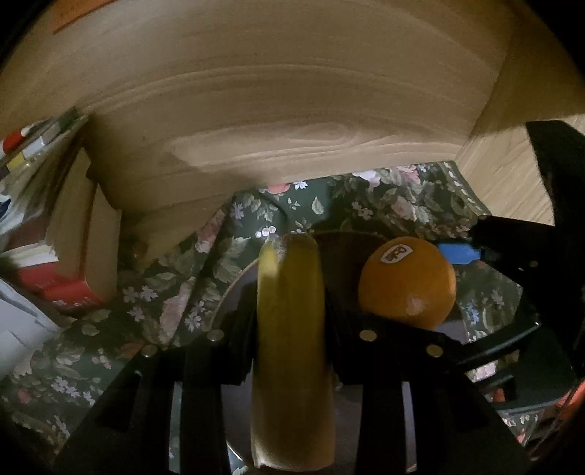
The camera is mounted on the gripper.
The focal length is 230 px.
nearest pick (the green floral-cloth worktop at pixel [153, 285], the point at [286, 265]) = The point at [286, 265].
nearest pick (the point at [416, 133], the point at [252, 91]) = The point at [252, 91].
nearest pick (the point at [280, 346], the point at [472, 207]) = The point at [280, 346].
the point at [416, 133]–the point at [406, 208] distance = 10.7cm.
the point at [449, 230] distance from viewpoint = 22.6cm.
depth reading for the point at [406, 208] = 24.3cm.
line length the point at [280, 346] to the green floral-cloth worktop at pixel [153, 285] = 12.8cm.
